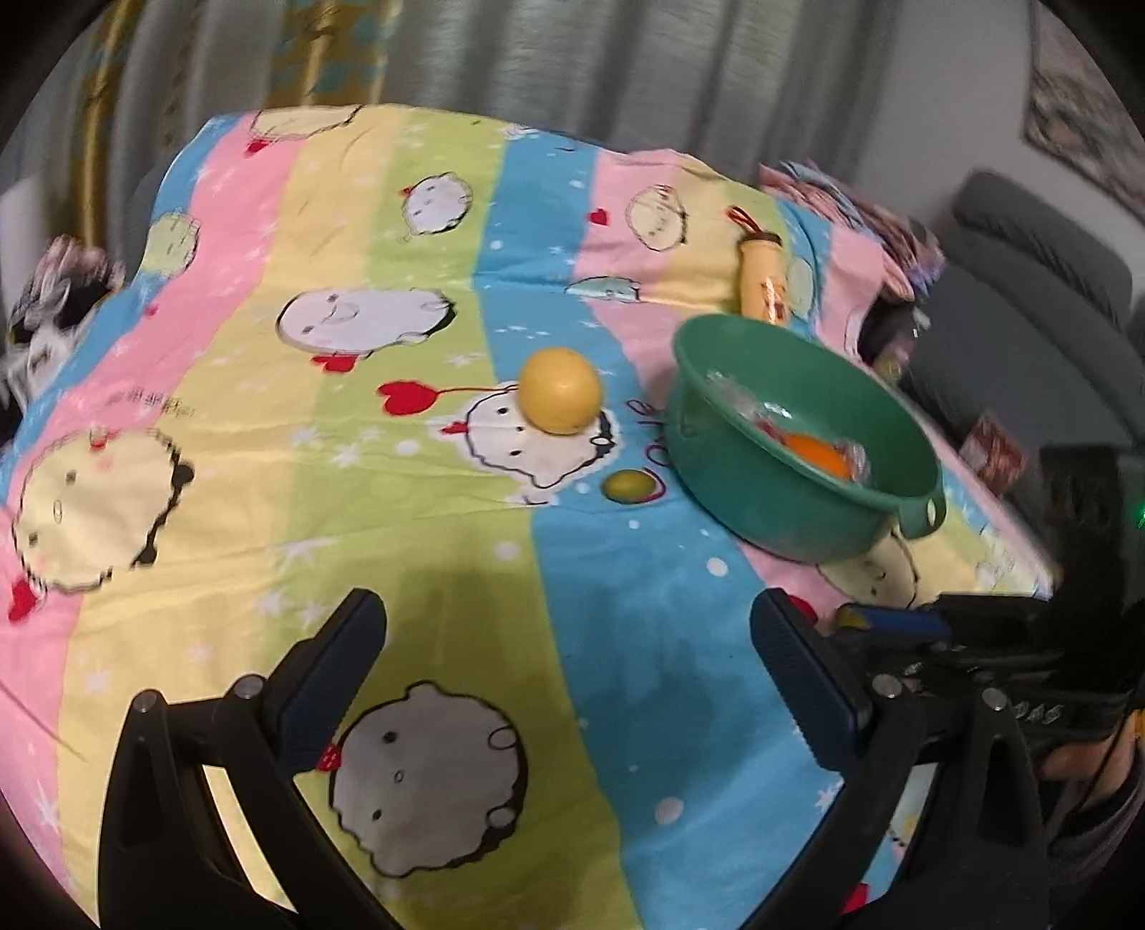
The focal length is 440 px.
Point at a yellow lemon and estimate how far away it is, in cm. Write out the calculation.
Position in the image: (560, 390)
Endpoints: (559, 435), (562, 347)
Span in the image = √((562 − 559)² + (435 − 347)²) = 88 px
Physical span ≈ 5.5 cm
Distance = focal length × physical span ÷ span in the image = 440 × 5.5 ÷ 88 = 27.5 cm
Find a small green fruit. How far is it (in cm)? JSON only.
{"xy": [630, 487], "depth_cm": 23.9}
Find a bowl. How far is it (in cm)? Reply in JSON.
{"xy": [781, 501], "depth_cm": 20.2}
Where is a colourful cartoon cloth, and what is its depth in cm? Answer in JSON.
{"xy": [358, 466], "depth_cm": 21.7}
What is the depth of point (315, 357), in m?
0.282
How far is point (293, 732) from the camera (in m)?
0.057
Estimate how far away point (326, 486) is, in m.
0.201
